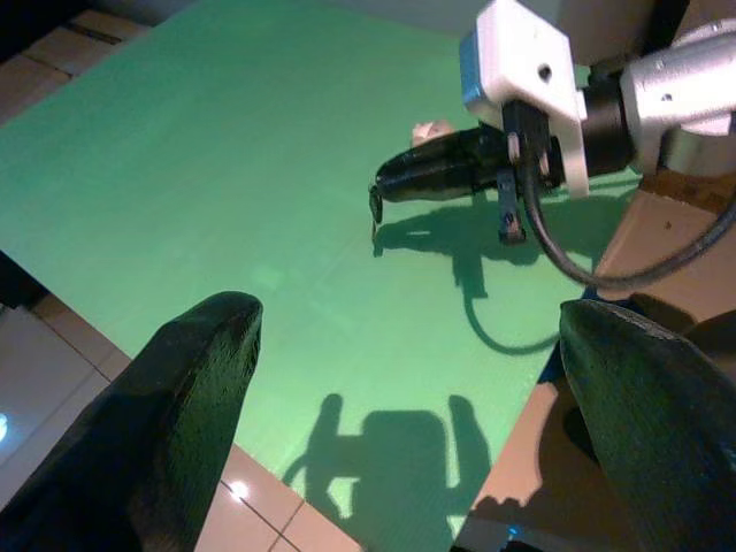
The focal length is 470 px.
point (x=672, y=374) distance to camera ... 0.069 m
distance camera to point (x=635, y=315) ... 0.086 m
Distance (point (x=719, y=375), point (x=672, y=374)) ... 0.006 m
point (x=122, y=230) camera range ... 0.404 m
depth at point (x=506, y=219) ... 0.219 m
point (x=7, y=201) observed depth ... 0.440 m
depth of point (x=576, y=178) ... 0.229 m
camera depth of point (x=719, y=375) ... 0.067 m
